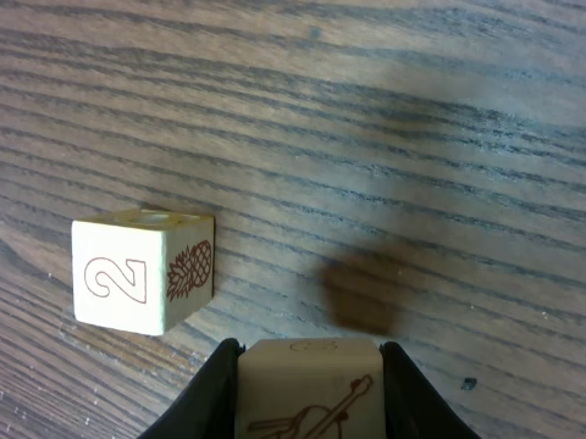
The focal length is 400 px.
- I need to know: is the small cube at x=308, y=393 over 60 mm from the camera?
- Yes
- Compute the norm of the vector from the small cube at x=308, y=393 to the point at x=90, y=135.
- It's about 120 mm.
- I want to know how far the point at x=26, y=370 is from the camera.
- 171 mm or so.
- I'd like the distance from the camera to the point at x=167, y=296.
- Roughly 114 mm from the viewpoint.
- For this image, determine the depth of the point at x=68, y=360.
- Somewhere near 163 mm.
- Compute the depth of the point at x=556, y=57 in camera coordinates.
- The camera is 102 mm from the point at x=556, y=57.
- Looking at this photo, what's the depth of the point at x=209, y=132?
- Looks like 133 mm.
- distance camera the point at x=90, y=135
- Roughly 146 mm from the viewpoint.
